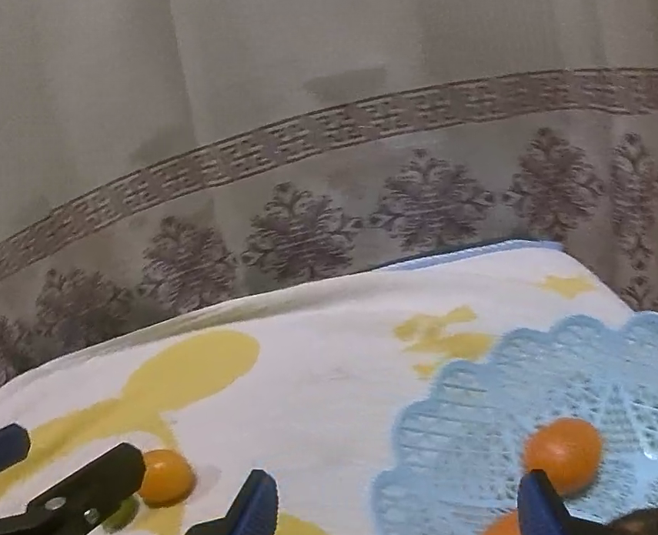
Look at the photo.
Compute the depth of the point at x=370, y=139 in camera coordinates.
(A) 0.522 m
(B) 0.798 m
A
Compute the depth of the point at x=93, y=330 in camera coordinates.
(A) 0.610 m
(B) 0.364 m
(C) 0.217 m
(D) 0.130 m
A
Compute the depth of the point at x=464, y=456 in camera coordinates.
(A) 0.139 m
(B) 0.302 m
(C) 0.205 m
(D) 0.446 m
C
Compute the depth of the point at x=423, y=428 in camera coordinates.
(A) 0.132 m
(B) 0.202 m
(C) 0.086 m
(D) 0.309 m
B
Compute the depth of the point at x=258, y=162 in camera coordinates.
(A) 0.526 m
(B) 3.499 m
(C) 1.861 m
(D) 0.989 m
A
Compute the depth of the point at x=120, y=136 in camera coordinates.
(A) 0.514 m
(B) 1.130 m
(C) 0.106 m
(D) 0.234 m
A
